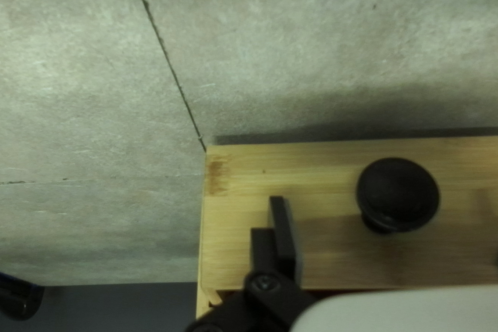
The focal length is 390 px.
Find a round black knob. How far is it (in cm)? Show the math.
Location: (397, 194)
Edge pixels: (356, 198), (438, 191)
Size in the image = sqrt((438 - 356)**2 + (198 - 191)**2) = 82 px
Physical size ~ 3.2 cm
Depth = focal length * physical size / size in the image = 390 * 3.2 / 82 = 15.2 cm
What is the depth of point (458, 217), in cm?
16.9
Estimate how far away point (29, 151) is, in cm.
21.6
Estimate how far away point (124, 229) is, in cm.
33.3
